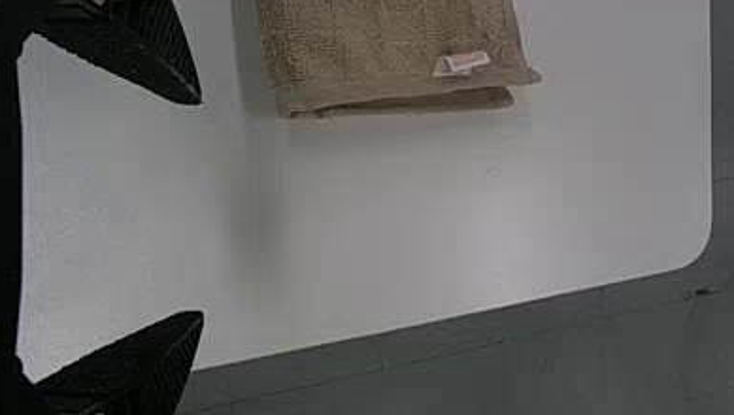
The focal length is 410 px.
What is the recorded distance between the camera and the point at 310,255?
0.25 meters

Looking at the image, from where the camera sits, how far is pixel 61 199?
0.20m

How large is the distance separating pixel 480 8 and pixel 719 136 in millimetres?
1805

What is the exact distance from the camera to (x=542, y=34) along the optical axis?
0.29 m

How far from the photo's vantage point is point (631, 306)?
4.719 ft

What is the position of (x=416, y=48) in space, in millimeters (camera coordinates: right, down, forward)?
(28, -91, 234)

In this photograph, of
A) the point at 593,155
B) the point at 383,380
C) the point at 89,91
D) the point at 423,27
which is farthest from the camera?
the point at 383,380

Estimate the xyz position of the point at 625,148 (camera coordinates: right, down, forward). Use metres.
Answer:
(0.200, -0.046, 0.315)

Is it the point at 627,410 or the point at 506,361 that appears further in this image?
the point at 627,410

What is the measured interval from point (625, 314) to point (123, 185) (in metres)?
1.64

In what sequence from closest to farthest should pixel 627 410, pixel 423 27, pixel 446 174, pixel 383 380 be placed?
pixel 423 27 → pixel 446 174 → pixel 383 380 → pixel 627 410

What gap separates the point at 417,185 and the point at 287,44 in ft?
0.38

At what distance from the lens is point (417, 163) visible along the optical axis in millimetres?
264

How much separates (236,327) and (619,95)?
318 millimetres

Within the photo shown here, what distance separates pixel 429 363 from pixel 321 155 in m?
1.06

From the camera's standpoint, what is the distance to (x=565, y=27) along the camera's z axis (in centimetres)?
29.1

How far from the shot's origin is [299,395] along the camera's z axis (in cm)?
104.9

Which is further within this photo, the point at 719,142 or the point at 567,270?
the point at 719,142

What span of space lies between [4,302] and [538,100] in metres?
0.30

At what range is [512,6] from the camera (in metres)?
0.27

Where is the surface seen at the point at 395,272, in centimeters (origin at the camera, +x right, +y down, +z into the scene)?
(1.8, 4.2, 26.4)

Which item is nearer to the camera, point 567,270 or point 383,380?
point 567,270

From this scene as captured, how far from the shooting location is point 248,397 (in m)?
1.01
